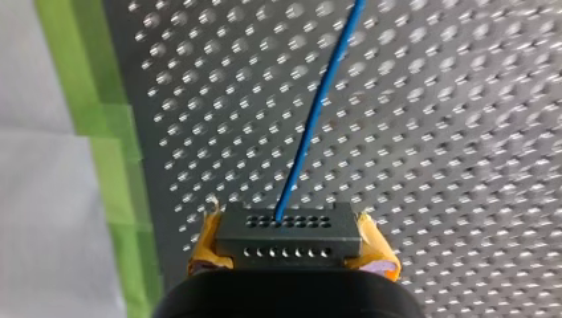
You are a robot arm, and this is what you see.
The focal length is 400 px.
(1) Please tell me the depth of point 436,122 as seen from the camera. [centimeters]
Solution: 28.4 centimeters
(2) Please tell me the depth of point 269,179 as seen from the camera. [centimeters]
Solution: 31.8 centimeters
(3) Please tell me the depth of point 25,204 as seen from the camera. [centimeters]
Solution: 36.2 centimeters
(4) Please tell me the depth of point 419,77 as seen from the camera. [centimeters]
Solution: 27.3 centimeters
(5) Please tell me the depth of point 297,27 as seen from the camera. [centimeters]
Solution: 26.8 centimeters
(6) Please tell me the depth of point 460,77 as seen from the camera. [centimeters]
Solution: 27.4 centimeters
